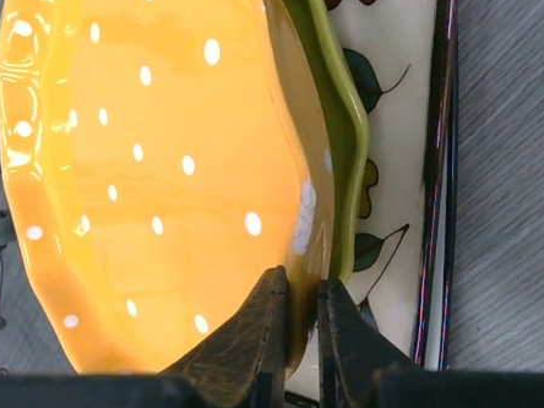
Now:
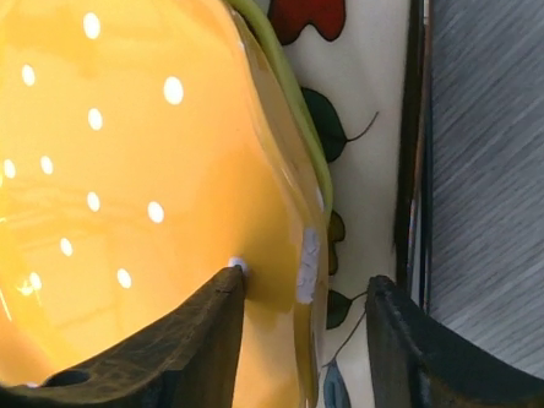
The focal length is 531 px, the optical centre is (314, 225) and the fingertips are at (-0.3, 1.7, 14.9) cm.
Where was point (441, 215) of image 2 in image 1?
[466, 166]
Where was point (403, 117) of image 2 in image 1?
[431, 77]
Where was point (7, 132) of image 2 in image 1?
[74, 85]
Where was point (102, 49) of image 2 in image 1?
[156, 10]
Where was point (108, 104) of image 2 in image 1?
[157, 62]
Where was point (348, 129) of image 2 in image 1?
[383, 83]
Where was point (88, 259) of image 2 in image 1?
[129, 204]
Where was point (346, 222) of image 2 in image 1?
[379, 168]
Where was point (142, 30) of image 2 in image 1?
out of view
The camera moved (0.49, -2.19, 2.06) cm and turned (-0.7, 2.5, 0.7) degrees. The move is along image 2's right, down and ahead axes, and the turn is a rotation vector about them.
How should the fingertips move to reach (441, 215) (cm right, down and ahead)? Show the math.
In image 1: (466, 166)
Lens distortion: small
Corrected for the turn = (466, 166) rotated by (0.7, -2.5, -0.7) degrees = (441, 158)
Parallax in y = 158 - 215 = -57 px
Pixels from centre = 158 - 225 = -67 px
Depth = (focal length * move down - pixels from centre * move ahead) / parallax = (531 * (-2.19) - (-67) * 2.06) / (-57) = (-1162.89 - (-138.02)) / (-57) = -1024.87 / (-57) = 18.0 cm
Right of the camera = (x - centre x) * depth / focal length = (441 - 314) * 18.0 / 531 = 4.3 cm
Down from the camera = (y - centre y) * depth / focal length = (215 - 225) * 18.0 / 531 = -0.3 cm
From the fingertips = (right, down, depth) - fingertips = (4.3, -0.3, 18.0) - (-0.3, 1.7, 14.9) = (4.6, -2.0, 3.1) cm
If I closed now, would that point be between the fingertips? no
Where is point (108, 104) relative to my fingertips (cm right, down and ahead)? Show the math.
In image 1: (157, 62)
Lens distortion: small
Corrected for the turn = (157, 62) rotated by (0.7, -2.5, -0.7) degrees = (129, 55)
Parallax in y = 55 - 104 = -49 px
Pixels from centre = 55 - 225 = -170 px
Depth = (focal length * move down - pixels from centre * move ahead) / parallax = (531 * (-2.19) - (-170) * 2.06) / (-49) = (-1162.89 - (-350.2)) / (-49) = -812.69 / (-49) = 16.6 cm
Right of the camera = (x - centre x) * depth / focal length = (108 - 314) * 16.6 / 531 = -6.4 cm
Down from the camera = (y - centre y) * depth / focal length = (104 - 225) * 16.6 / 531 = -3.8 cm
From the fingertips = (right, down, depth) - fingertips = (-6.4, -3.8, 16.6) - (-0.3, 1.7, 14.9) = (-6.1, -5.5, 1.7) cm
If I closed now, would that point be between the fingertips? no
